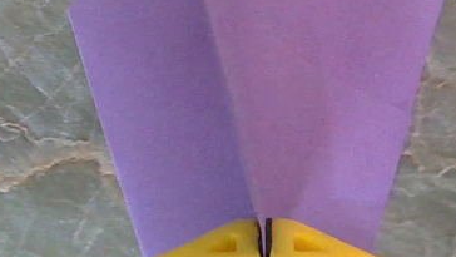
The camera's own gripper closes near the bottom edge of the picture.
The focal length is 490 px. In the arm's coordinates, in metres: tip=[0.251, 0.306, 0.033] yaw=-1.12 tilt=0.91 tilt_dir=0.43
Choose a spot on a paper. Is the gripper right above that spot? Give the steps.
Paper: pixel (254, 23)
Where the gripper would land: (268, 255)
Error right in the picture: about -0.003 m
Error up in the picture: about 0.057 m
Picture right, in the arm's axes = (cos(yaw), sin(yaw)) = (cos(-1.12), sin(-1.12)) = (0.436, -0.900)
Picture up, in the arm's axes = (-sin(yaw), cos(yaw)) = (0.900, 0.436)
Move = error right * picture right + error up * picture up = -0.003 * (0.436, -0.900) + 0.057 * (0.900, 0.436) = (0.050, 0.028) m
Target = tip + move = (0.251, 0.306) + (0.050, 0.028) = (0.301, 0.334) m
Distance to move = sqrt(0.050^2 + 0.028^2) = 0.057 m
Lined up (within 0.02 m)? 0.057 >= 0.02, so no
